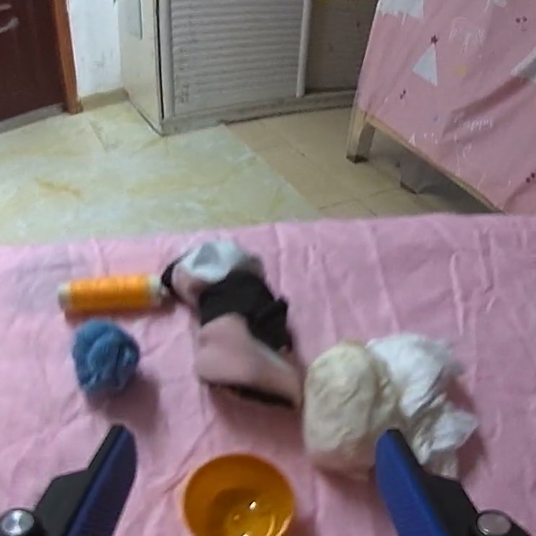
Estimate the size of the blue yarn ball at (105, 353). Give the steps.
Real size ≈ 3.5 cm
Edge pixels: (100, 319), (113, 396)
Size in pixels = √((113 - 100)² + (396 - 319)²) = 78 px
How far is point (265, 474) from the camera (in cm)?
16.4
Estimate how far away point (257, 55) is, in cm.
181.8
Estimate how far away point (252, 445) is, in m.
0.190
